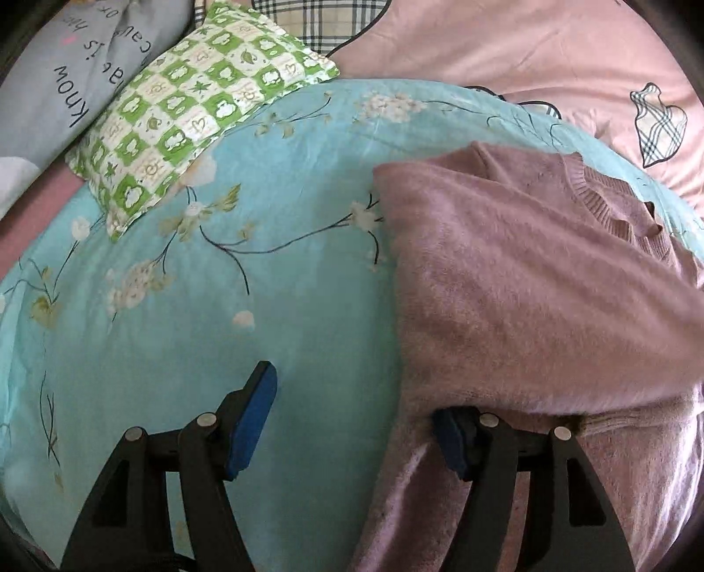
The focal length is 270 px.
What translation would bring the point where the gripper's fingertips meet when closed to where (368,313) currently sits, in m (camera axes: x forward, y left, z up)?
(0.008, -0.011, 0.025)

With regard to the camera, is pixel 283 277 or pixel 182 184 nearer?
pixel 283 277

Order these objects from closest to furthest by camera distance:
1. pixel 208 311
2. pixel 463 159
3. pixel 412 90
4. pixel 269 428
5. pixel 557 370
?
pixel 557 370 → pixel 269 428 → pixel 208 311 → pixel 463 159 → pixel 412 90

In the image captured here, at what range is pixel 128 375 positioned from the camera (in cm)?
12.6

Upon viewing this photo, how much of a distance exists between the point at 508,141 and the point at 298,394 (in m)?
0.303

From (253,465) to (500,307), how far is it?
0.448ft

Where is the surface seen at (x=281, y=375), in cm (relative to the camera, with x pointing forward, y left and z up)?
(12.7, 3.3, -4.0)

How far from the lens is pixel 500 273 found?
12.6 centimetres

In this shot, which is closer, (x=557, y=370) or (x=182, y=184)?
(x=557, y=370)

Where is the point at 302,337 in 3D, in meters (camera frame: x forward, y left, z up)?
(0.136, 0.023, -0.022)

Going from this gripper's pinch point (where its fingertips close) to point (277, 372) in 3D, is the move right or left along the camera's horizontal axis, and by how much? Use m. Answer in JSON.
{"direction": "left", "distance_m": 0.034}

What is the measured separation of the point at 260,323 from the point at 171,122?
285 millimetres

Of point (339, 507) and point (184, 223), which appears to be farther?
point (184, 223)

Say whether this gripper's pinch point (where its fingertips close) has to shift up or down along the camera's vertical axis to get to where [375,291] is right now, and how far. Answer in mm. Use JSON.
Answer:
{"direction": "up", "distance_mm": 36}

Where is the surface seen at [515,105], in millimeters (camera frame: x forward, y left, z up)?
(262, -238, 268)

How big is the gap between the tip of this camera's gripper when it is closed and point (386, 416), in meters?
0.032

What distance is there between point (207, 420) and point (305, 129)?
26.2 cm

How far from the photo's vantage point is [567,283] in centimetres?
12.3

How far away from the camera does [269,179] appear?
0.207 m

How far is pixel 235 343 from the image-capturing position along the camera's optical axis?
0.453 feet

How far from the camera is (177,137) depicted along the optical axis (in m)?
0.231

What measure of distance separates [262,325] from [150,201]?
22.8 cm

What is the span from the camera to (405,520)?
0.085 m

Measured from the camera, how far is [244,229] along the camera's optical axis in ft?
0.595

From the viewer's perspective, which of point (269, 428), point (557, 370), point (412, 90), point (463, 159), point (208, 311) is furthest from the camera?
point (412, 90)

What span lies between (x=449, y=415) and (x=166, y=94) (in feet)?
1.375

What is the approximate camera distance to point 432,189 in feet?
0.540
